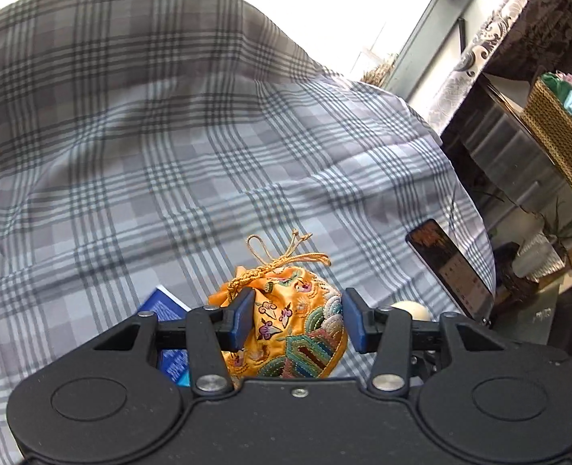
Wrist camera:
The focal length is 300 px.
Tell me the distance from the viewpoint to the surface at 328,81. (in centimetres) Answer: 54.6
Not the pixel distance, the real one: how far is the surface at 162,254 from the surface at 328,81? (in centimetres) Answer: 46.8
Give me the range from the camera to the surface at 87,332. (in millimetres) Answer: 216
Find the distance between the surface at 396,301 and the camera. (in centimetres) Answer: 33.3
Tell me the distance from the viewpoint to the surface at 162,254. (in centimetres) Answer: 27.9
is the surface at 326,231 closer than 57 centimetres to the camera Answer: Yes
